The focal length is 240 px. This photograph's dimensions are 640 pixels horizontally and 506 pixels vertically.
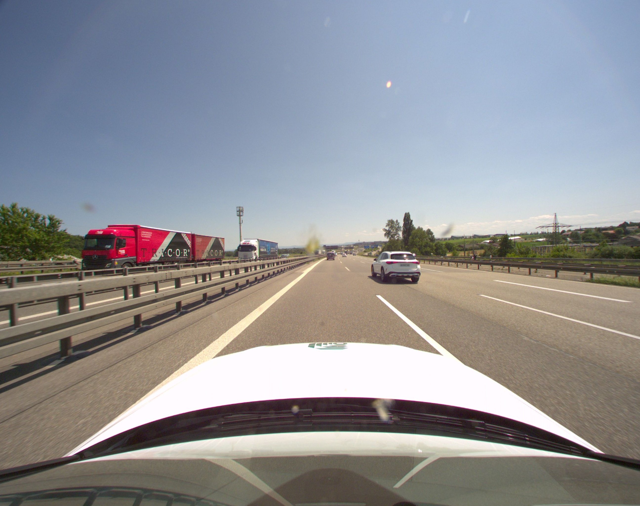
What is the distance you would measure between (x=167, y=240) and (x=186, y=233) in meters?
3.32

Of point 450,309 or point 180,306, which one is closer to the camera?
point 450,309

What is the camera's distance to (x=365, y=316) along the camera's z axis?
5.70 metres

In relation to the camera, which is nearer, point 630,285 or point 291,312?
point 291,312

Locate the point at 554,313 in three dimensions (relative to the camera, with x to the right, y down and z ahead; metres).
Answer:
(5.72, 1.51, 5.94)

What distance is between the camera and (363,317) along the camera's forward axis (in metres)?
5.62

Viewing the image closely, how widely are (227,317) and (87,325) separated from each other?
258 cm

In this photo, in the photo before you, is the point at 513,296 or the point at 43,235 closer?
the point at 513,296

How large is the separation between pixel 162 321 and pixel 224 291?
3477mm

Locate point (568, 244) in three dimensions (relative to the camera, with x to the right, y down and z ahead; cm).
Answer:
(3481, -99, 3422)

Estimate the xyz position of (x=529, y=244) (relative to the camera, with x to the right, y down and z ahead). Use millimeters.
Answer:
(34841, -1144, 40626)

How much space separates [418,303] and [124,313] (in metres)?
6.98

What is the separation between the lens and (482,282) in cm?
1228

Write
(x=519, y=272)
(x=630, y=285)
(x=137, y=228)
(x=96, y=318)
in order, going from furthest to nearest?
(x=137, y=228) > (x=519, y=272) > (x=630, y=285) > (x=96, y=318)

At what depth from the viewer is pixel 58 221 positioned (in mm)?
32663

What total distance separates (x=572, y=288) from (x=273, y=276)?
606 inches

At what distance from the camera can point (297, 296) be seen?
861cm

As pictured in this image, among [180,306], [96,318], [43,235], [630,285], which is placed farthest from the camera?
[43,235]

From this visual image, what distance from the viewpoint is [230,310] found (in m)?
6.50

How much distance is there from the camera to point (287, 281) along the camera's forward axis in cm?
1339

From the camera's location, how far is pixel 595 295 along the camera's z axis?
27.9 feet

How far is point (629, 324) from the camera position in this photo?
197 inches

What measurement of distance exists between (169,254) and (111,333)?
22.8 m
